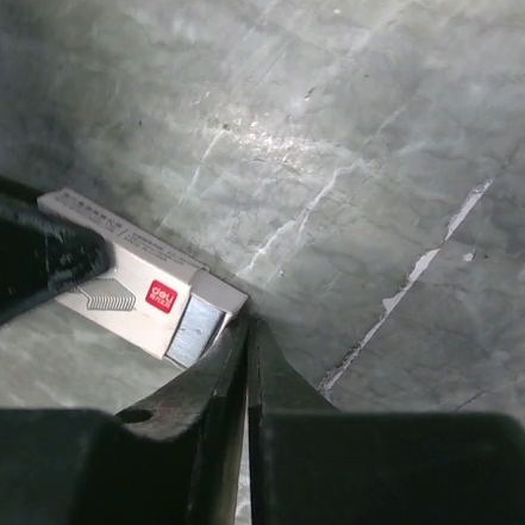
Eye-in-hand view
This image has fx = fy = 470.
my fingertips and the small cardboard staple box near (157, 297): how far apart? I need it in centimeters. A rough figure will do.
3 cm
